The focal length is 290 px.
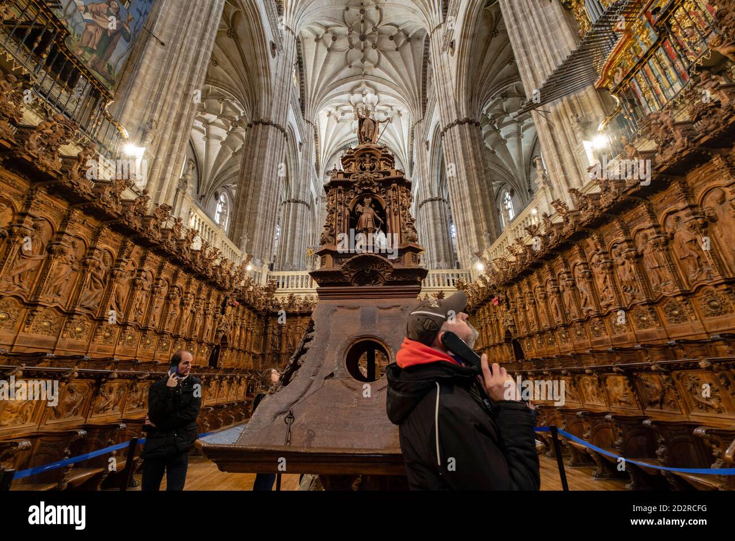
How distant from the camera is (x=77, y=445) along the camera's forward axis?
4312 millimetres

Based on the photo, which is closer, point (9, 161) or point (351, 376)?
point (351, 376)

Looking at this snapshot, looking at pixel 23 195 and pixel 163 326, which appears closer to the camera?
pixel 23 195

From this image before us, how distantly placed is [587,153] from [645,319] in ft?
14.8

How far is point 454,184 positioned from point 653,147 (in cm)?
1057

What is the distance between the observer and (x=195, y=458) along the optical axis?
20.2ft

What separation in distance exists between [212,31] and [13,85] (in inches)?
328

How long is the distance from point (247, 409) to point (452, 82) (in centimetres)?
2031

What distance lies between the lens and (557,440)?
1.96 meters

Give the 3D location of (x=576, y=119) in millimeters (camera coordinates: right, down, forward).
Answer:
(5605, -4032, 7707)

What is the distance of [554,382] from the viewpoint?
21.8ft

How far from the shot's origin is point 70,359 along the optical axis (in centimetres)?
463

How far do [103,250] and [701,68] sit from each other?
1079 centimetres

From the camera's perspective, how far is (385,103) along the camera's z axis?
34.0 m

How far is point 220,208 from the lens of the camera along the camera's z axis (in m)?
30.1

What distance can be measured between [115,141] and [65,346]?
16.6ft

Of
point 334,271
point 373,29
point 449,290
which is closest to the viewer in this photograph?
point 334,271

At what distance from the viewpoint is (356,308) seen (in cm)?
277

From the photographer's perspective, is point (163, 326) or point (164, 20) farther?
point (164, 20)

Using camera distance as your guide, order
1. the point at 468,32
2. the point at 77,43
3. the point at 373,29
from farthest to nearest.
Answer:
the point at 373,29 → the point at 468,32 → the point at 77,43

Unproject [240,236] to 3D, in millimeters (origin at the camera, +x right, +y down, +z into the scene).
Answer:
(-6235, -1680, 14148)

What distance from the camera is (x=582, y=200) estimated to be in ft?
19.5
